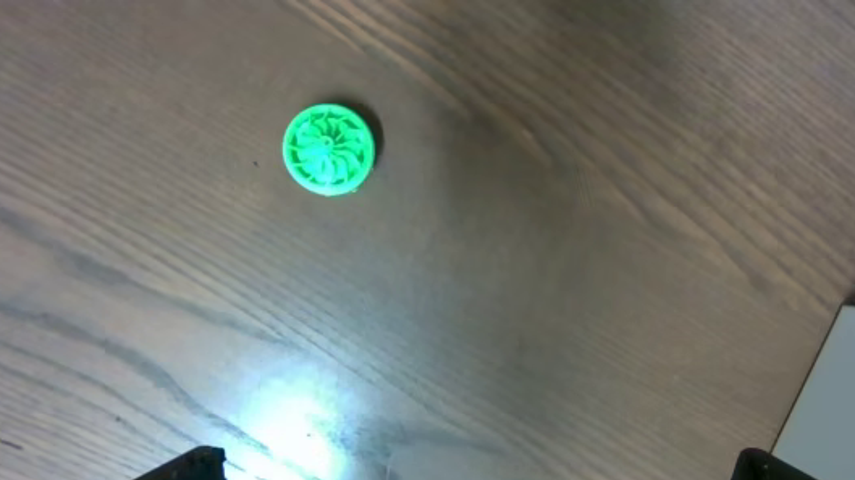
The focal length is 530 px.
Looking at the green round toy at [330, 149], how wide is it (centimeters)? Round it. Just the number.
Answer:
5
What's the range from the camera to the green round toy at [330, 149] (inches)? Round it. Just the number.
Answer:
12
